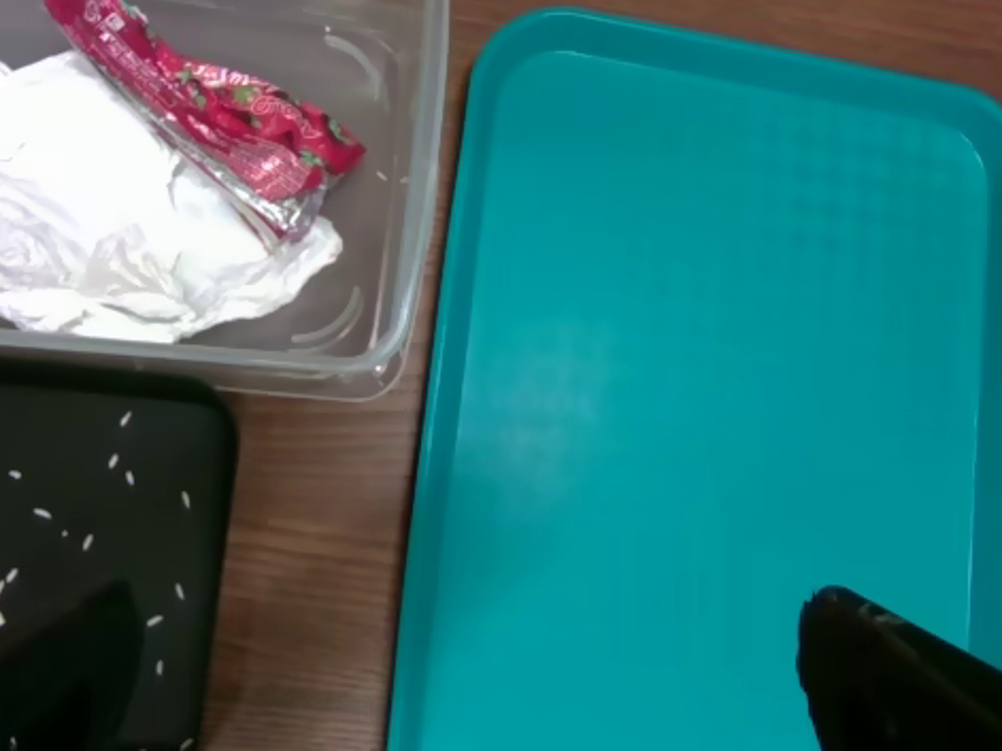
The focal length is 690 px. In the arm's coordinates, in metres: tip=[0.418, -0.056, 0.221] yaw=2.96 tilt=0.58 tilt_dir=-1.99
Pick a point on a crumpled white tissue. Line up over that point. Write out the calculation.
Crumpled white tissue: pixel (71, 220)
Where the gripper would land: (396, 495)
Offset right in the picture ≈ -0.137 m
Offset up in the picture ≈ 0.113 m
Picture right, in the arm's axes = (cos(yaw), sin(yaw)) = (cos(2.96), sin(2.96)) = (-0.984, 0.181)
Picture up, in the arm's axes = (-sin(yaw), cos(yaw)) = (-0.181, -0.984)
Move = offset right * picture right + offset up * picture up = -0.137 * (-0.984, 0.181) + 0.113 * (-0.181, -0.984) = (0.114, -0.136) m
New position = tip + move = (0.418, -0.056) + (0.114, -0.136) = (0.532, -0.192) m
Length of the move = sqrt(0.114^2 + (-0.136)^2) = 0.177 m
Lined up before the move (within 0.02 m)? 0.177 >= 0.02, so no
